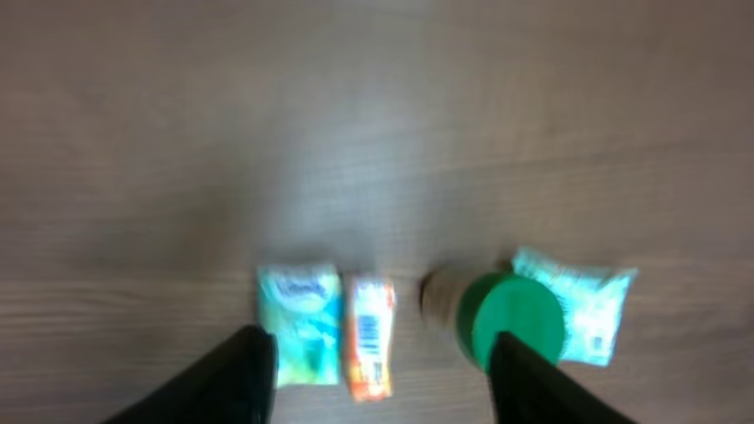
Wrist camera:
Which direction should the green lid at 509,304 be nudged, right or left, to bring it sideways toward the white-and-teal pack at 299,289 in the picture?
left
If the photo were rotated 180 degrees, which side of the orange packet at 372,293 would the green lid at 509,304 be on, right or left?
left
Which side of the white-and-teal pack at 299,289 is its far side from the gripper, right or left, as the camera sees it?
left
